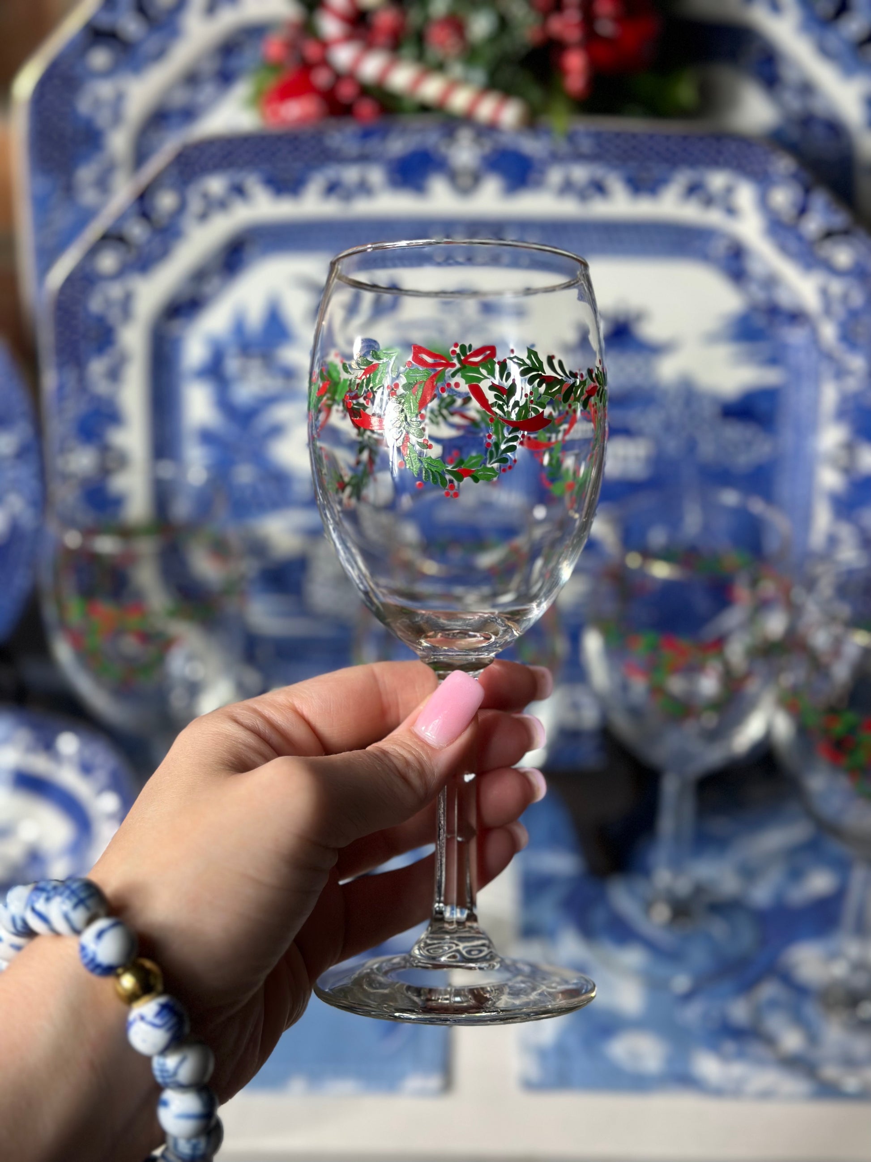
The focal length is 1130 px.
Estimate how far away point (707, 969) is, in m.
0.68
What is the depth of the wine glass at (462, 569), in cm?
37.4
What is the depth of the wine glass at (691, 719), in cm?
73.7
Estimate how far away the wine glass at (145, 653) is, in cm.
77.2
